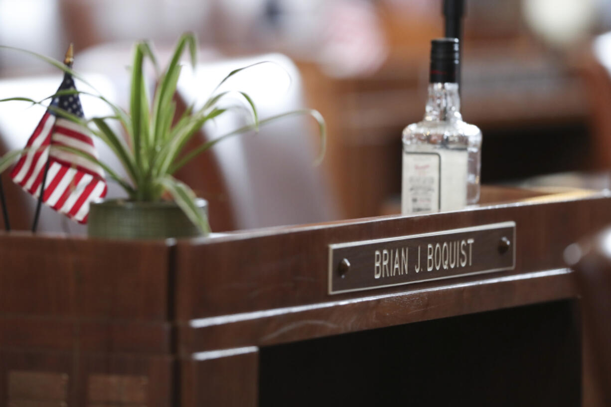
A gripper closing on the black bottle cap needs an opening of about 0.03m.
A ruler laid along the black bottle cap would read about 0.05m.
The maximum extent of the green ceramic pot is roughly 0.12m.
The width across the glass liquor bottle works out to 0.09m.
